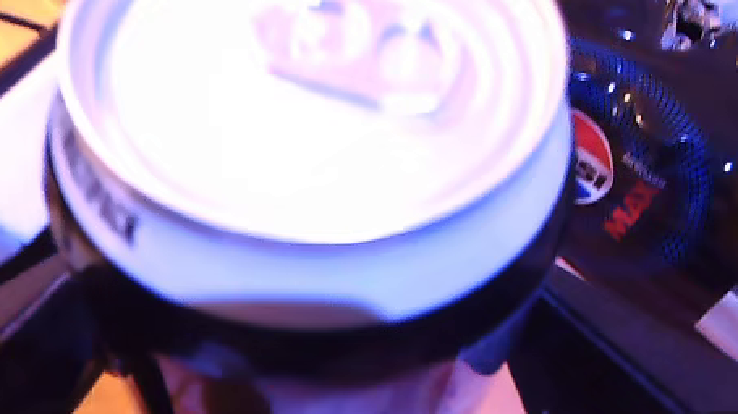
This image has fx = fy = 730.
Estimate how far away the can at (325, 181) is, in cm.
8.0
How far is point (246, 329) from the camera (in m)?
0.070
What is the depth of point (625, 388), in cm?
8.9
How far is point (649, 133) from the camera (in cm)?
36.3
